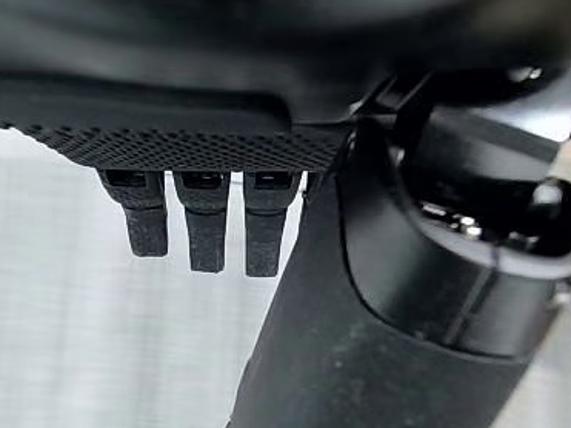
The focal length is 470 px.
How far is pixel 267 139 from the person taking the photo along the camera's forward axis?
0.073 metres

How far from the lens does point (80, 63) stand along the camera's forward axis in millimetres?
53

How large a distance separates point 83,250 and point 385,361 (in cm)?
54.8

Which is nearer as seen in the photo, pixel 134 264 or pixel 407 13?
pixel 407 13

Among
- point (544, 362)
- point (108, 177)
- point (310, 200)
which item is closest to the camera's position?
point (310, 200)

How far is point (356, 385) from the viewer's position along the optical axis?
0.067 m

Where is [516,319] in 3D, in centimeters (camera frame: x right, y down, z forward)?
(2.8, 1.3, 5.9)

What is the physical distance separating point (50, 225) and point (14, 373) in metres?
0.176

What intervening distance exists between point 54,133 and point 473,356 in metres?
0.068

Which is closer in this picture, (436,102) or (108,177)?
(436,102)

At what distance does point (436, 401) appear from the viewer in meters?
0.065

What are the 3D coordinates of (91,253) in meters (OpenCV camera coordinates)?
(-0.237, 0.048, 0.547)

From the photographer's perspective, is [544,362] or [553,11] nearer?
[553,11]

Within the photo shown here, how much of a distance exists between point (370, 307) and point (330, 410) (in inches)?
0.79

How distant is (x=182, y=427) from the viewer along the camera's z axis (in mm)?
513

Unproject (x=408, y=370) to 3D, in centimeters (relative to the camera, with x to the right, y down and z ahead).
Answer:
(1.7, 2.1, 6.3)

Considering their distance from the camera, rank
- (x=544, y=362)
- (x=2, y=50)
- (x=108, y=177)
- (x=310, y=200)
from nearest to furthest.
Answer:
(x=2, y=50), (x=310, y=200), (x=108, y=177), (x=544, y=362)

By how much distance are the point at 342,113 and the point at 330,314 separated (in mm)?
28

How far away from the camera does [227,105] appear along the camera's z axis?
0.201 feet

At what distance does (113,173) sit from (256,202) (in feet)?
0.130

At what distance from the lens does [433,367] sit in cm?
6.2

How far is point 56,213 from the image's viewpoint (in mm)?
550

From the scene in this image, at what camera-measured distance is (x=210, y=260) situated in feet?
0.546
